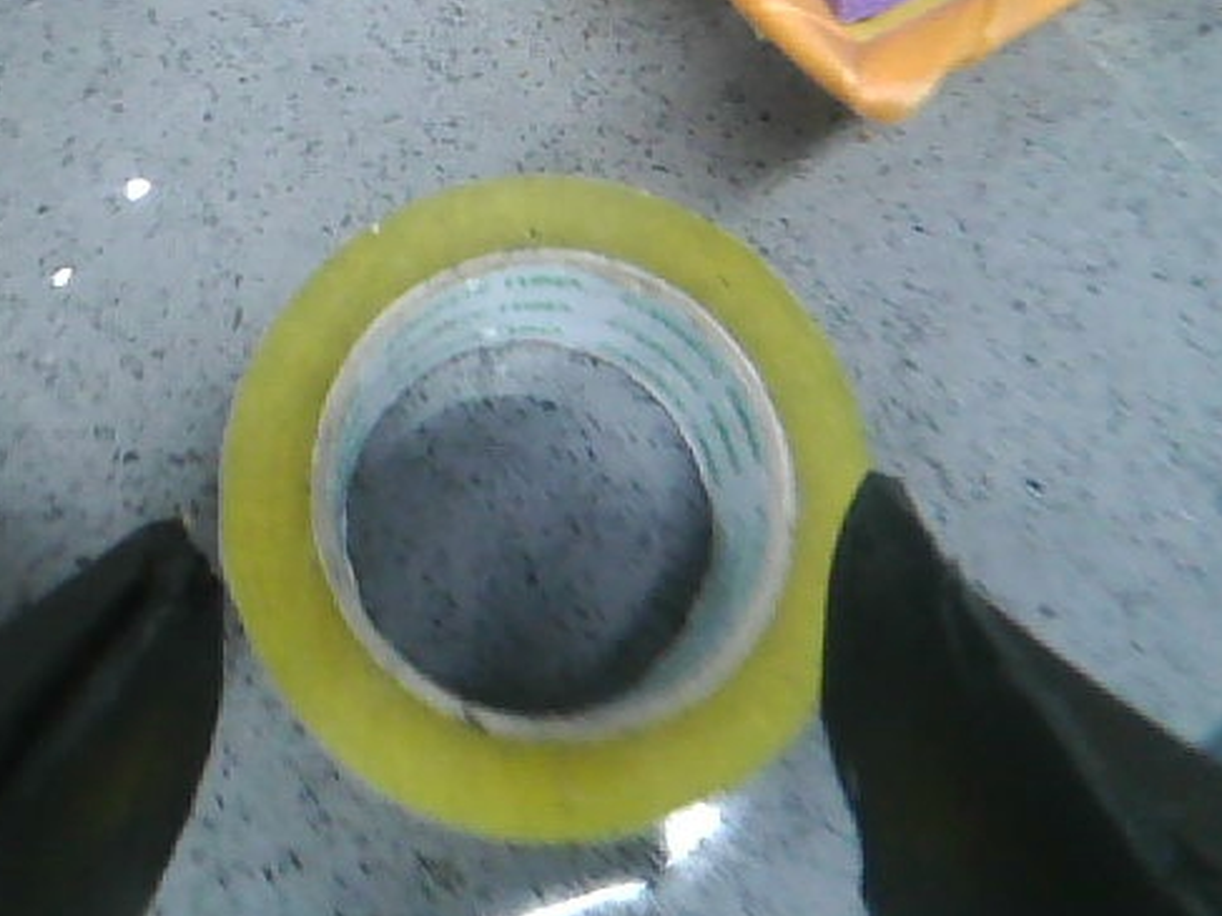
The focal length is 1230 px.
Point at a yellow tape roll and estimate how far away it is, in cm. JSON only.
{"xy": [686, 309], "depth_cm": 21.8}
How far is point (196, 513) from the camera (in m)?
0.245
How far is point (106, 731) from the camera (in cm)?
8.6
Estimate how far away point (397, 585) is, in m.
0.245
